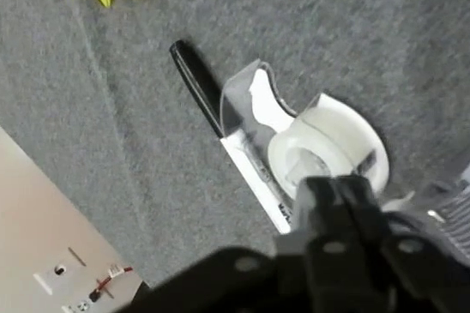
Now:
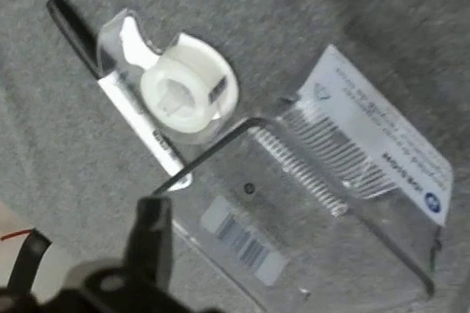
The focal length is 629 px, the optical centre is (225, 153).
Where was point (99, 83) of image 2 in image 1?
[222, 142]
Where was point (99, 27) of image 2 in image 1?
[226, 79]
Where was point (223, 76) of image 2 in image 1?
[371, 150]
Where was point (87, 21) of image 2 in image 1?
[214, 71]
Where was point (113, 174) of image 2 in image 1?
[230, 242]
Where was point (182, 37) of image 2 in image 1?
[323, 98]
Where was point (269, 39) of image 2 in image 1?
[437, 111]
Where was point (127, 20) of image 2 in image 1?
[258, 72]
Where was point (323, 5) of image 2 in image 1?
out of view
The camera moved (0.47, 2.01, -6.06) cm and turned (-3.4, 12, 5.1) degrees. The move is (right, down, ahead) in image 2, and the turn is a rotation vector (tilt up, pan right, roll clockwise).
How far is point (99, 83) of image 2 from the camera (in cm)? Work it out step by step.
Same point in image 1: (222, 142)
Lens distortion: small
Without the rotation = (222, 142) rotated by (3.4, -12, -5.1) degrees = (85, 110)
Shift in y = 110 - 83 = 27 px
Pixels from centre = 110 - 153 = -43 px
Depth = (focal length · move down - pixels from centre · move ahead) / shift = (629 · 2.01 - (-43) · (-6.06)) / 27 = (1264.29 - 260.58) / 27 = 1003.71 / 27 = 37.2 cm
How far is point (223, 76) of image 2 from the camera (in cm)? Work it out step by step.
Same point in image 1: (371, 150)
Lens distortion: small
Without the rotation = (371, 150) rotated by (3.4, -12, -5.1) degrees = (235, 106)
Shift in y = 106 - 76 = 30 px
Pixels from centre = 106 - 153 = -47 px
Depth = (focal length · move down - pixels from centre · move ahead) / shift = (629 · 2.01 - (-47) · (-6.06)) / 30 = (1264.29 - 284.82) / 30 = 979.47 / 30 = 32.6 cm
